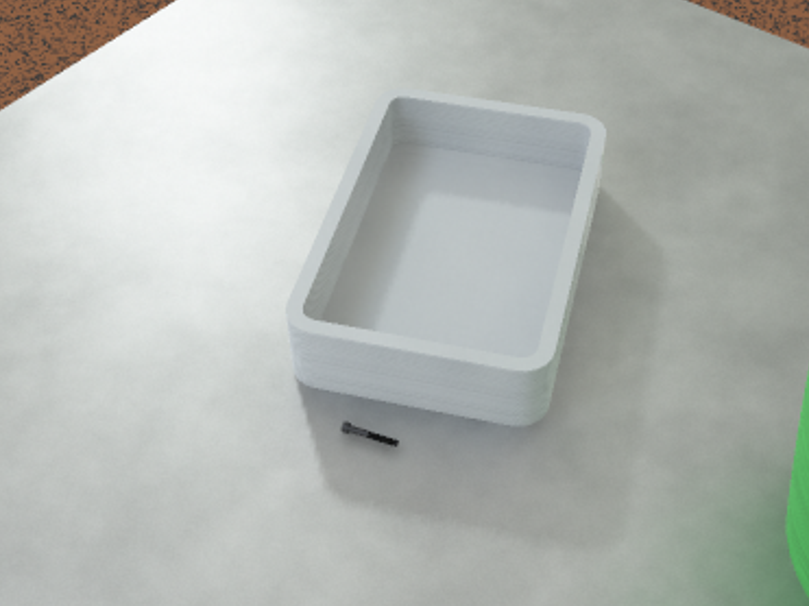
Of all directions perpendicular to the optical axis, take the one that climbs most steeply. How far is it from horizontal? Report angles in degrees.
Approximately 43°.
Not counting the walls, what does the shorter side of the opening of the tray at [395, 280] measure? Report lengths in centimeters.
Approximately 10 cm.
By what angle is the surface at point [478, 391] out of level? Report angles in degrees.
Approximately 90°.
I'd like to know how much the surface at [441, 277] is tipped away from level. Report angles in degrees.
Approximately 0°.
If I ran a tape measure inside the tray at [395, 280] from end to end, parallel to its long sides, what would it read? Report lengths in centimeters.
Approximately 15 cm.
